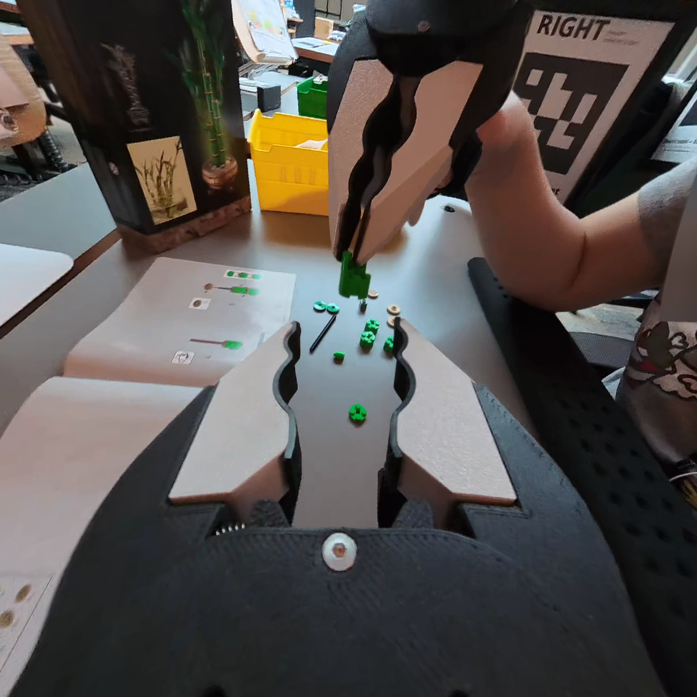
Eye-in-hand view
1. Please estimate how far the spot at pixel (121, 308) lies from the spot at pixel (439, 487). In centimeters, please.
About 36.2 centimeters
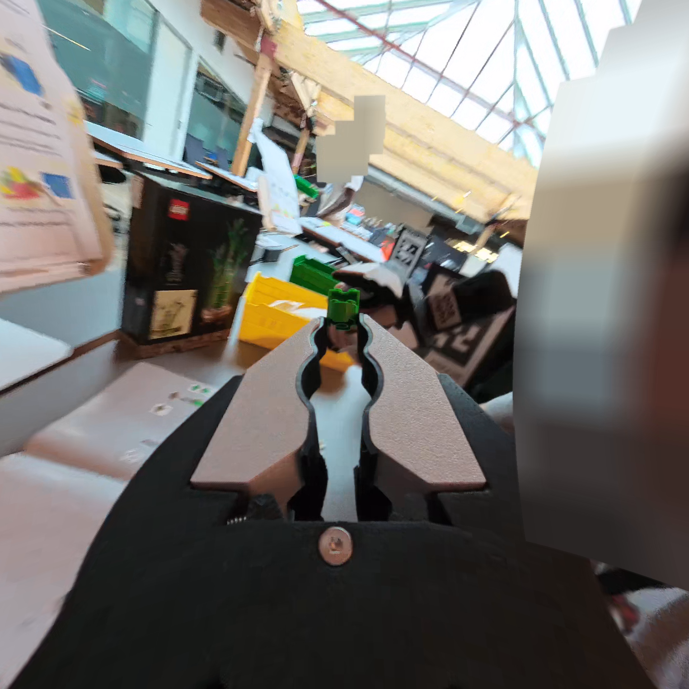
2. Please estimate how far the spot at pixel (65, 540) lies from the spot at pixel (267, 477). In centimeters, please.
About 30.8 centimeters
